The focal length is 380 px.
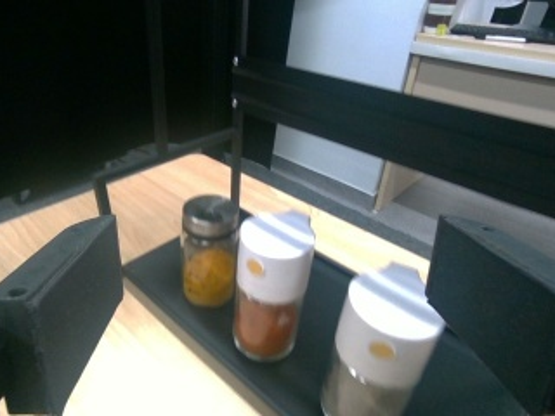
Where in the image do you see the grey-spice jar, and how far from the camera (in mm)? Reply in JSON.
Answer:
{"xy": [378, 345], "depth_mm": 246}

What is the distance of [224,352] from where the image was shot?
0.367m

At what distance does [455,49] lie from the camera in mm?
1345

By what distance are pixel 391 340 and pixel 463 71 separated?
141.8 centimetres

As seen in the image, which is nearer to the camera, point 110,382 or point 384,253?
point 110,382

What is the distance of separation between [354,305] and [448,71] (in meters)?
1.425

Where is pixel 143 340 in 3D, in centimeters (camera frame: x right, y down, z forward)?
(-14.6, 14.5, 39.8)

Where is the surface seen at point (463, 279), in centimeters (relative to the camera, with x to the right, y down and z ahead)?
(4.3, 1.7, 9.1)

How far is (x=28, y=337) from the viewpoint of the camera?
2.30 inches

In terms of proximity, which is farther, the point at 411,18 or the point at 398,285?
the point at 411,18

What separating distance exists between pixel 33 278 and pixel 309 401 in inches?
12.77

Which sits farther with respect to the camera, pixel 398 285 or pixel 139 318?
pixel 139 318

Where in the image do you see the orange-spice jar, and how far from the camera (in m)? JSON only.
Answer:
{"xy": [269, 290], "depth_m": 0.318}

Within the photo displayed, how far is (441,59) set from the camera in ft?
4.689

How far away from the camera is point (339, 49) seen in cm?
166.6

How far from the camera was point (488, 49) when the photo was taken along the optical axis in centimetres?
130.4

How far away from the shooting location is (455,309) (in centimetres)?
9.4

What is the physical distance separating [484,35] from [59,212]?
1455mm

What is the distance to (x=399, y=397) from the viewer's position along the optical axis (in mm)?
271
